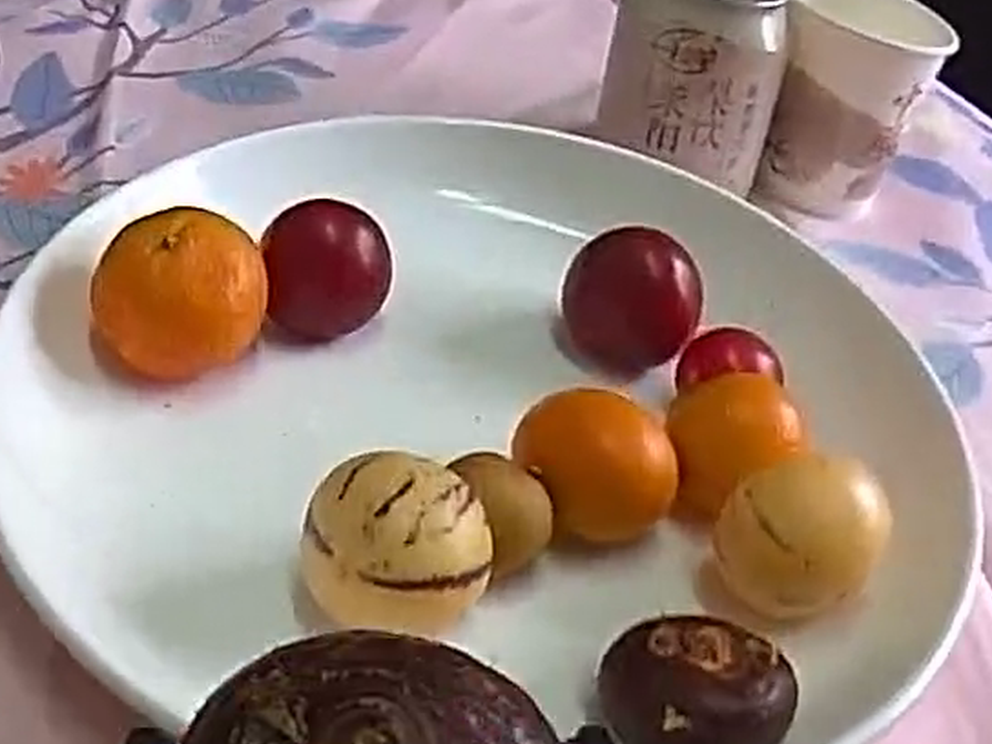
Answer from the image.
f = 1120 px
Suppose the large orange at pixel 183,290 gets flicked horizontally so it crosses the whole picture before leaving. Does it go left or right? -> Right
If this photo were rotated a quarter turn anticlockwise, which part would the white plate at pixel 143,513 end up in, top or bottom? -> Bottom
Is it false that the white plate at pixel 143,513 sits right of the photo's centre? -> Yes
